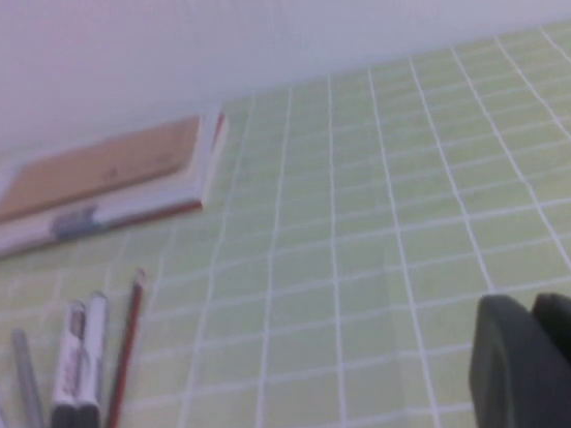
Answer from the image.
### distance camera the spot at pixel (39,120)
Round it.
0.83 metres

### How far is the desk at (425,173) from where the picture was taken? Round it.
0.51 metres

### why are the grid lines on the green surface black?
they aren't black, the grid lines are white or very pale.

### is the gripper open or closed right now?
can't tell for sure, since only a dark part of it shows at the bottom right corner.

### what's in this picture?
it's a slightly blurry view of a pale green surface with a grid of white lines, with some pen-like sticks at the lower left, a flat brown and white item at the upper left, and a dark gripper part in the bottom right corner.

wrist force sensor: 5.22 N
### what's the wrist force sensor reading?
it's reading 5.22 N.

